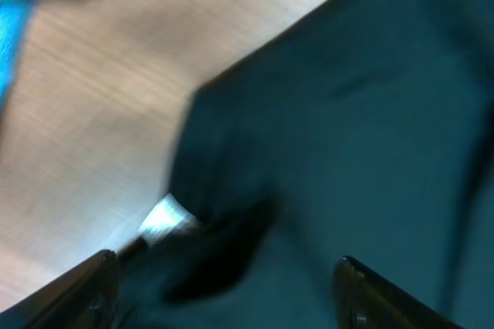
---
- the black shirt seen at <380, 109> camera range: 8 inches.
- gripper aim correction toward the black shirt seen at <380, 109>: Right 4 inches, up 0 inches.
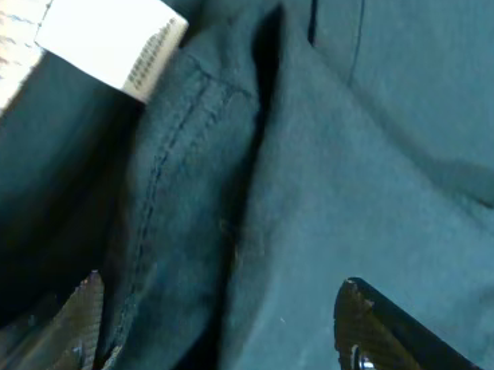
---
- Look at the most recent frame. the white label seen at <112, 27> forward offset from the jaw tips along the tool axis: 2 inches.
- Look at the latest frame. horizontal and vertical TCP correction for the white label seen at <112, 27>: Left 1 inch, up 2 inches.
